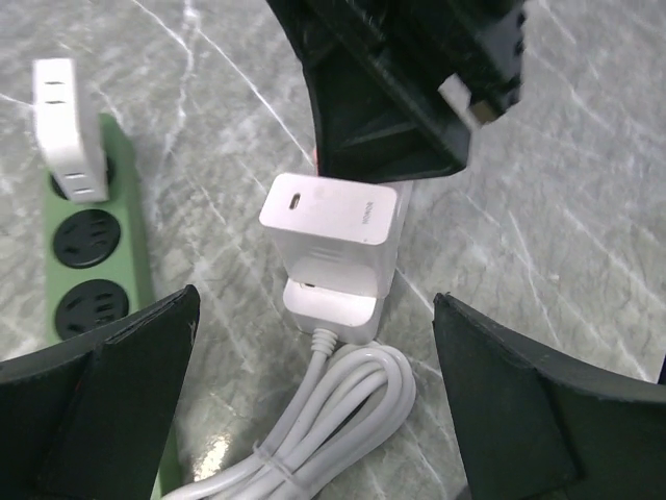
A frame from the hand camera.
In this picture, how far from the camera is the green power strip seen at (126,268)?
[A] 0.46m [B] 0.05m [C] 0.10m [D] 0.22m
D
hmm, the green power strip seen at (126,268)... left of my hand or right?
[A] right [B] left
B
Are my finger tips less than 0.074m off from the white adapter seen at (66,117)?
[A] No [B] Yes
A
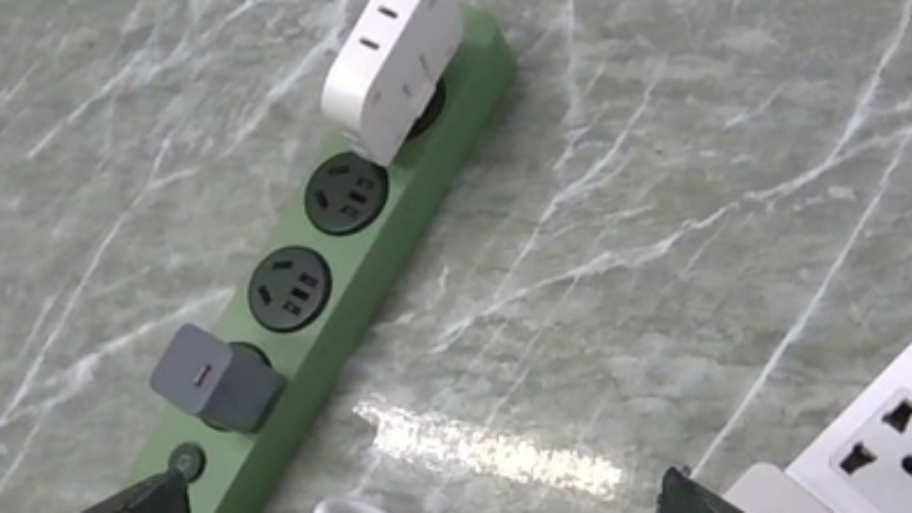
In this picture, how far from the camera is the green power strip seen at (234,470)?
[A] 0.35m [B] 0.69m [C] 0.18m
A
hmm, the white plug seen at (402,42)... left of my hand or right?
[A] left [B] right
A
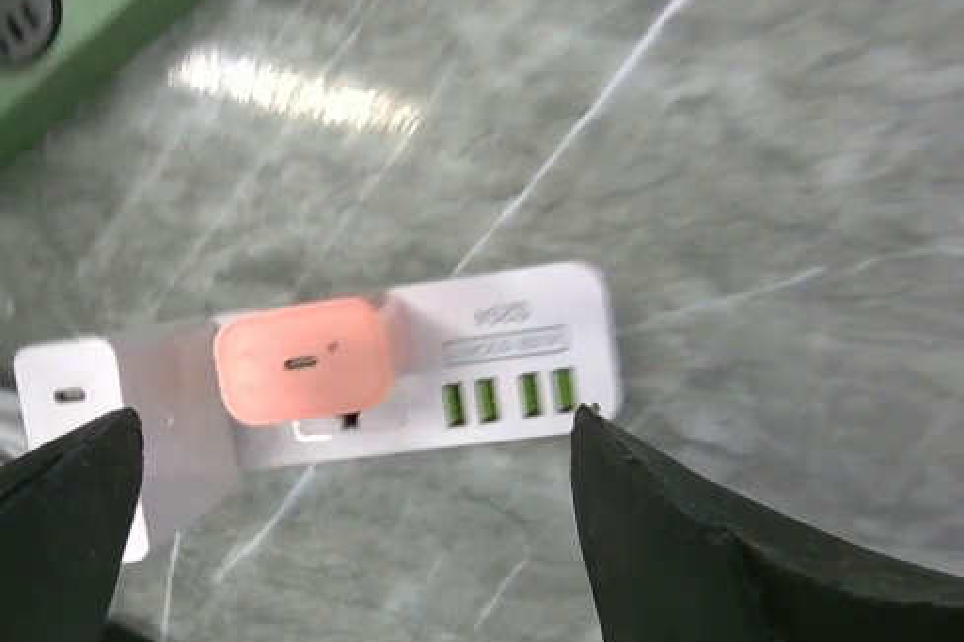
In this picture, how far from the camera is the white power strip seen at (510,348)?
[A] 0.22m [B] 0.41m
A
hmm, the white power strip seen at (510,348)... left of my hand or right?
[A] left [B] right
B
